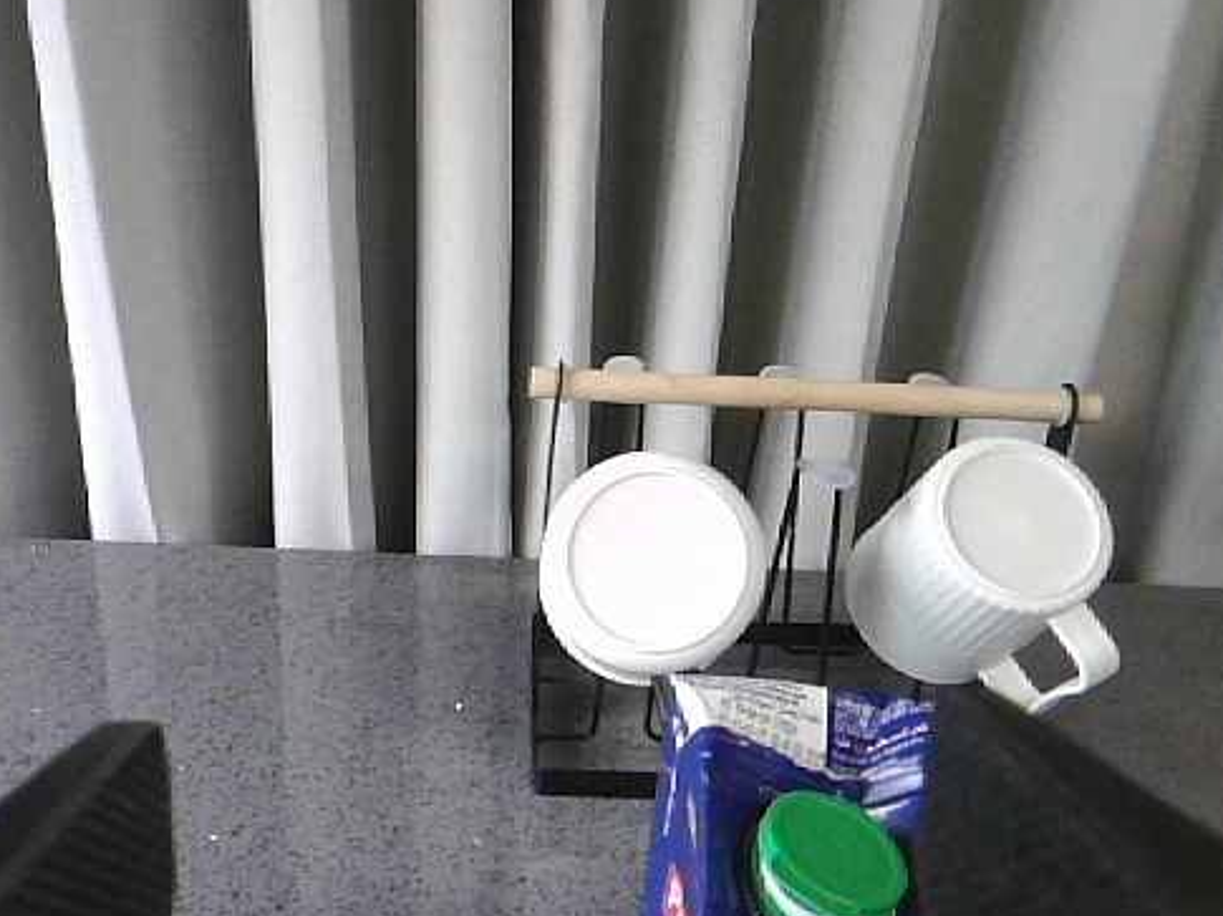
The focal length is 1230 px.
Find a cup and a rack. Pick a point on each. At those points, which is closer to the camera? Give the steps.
Cup: at (987, 561), depth ≈ 47.1 cm
Rack: at (583, 763), depth ≈ 55.4 cm
Compare the depths: 47.1 < 55.4
Answer: cup
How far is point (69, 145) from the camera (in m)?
0.618
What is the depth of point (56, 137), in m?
0.620
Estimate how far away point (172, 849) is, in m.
0.103
